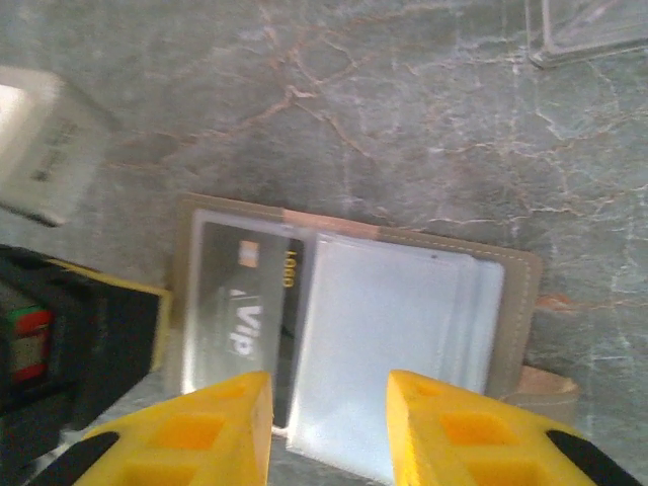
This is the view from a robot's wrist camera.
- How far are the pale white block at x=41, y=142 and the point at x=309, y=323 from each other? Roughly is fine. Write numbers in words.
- Four inches.
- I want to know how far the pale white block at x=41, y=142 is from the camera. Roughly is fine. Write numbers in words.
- Four inches.
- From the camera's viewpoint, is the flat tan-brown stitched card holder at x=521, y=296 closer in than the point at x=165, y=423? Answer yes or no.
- No.
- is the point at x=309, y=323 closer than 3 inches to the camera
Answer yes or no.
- No.
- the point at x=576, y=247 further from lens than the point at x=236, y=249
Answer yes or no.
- No.
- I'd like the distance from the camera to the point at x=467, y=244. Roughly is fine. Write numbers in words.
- Six inches.
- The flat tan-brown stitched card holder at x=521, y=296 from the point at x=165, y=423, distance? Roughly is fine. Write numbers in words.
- Five inches.
